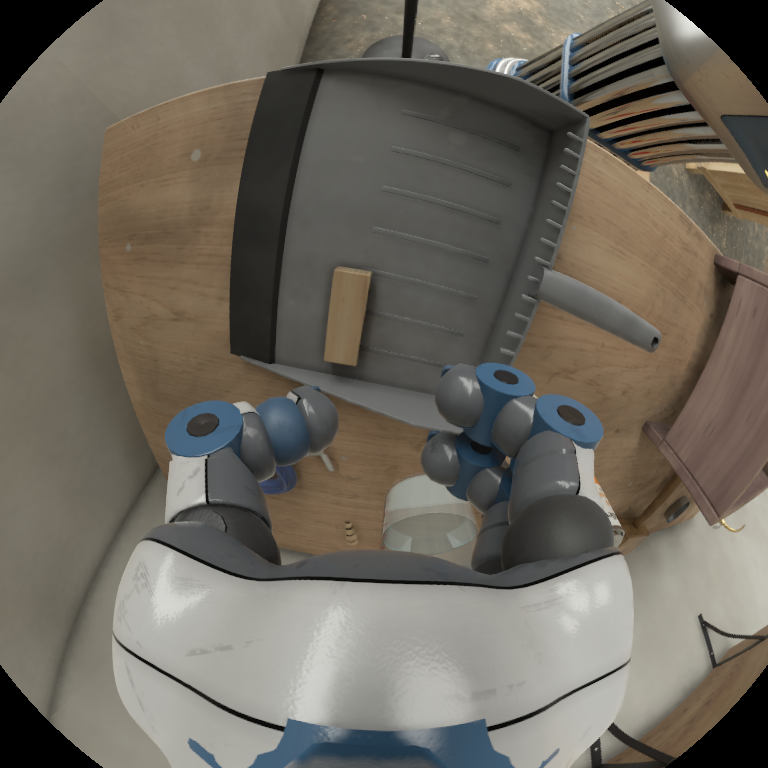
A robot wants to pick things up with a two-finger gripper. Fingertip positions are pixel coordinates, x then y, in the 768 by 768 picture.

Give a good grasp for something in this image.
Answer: [[316, 309], [379, 319]]

